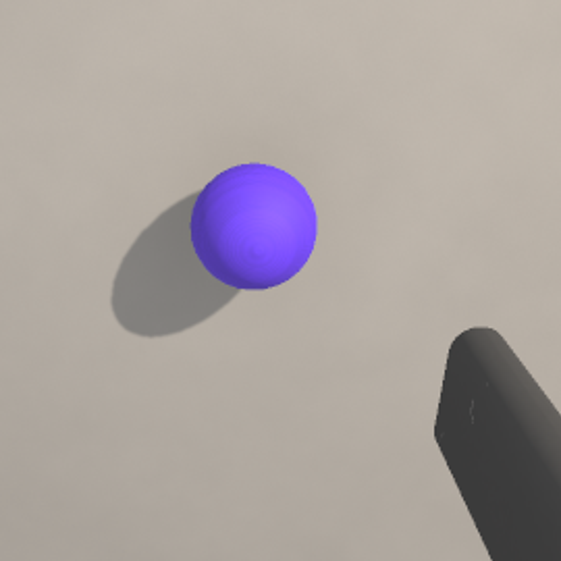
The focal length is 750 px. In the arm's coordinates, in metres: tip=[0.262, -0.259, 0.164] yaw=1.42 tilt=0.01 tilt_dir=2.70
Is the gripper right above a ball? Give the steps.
Ball: at (254, 227)
Going straight down, the gripper lands at: (193, 136)
Error right in the image ~ 0.018 m
Error up in the image ~ -0.018 m
Image right, in the arm's axes = (cos(yaw), sin(yaw)) = (cos(1.42), sin(1.42)) = (0.150, 0.989)
Image up, in the arm's axes = (-sin(yaw), cos(yaw)) = (-0.989, 0.150)
Move = error right * image right + error up * image up = 0.018 * (0.150, 0.989) + (-0.018) * (-0.989, 0.150) = (0.021, 0.015) m
Goal = tip + move = (0.262, -0.259) + (0.021, 0.015) = (0.283, -0.244) m
Distance to move = sqrt(0.021**2 + 0.015**2) = 0.026 m
Lined up (within 0.02 m)? 0.026 >= 0.02, so no
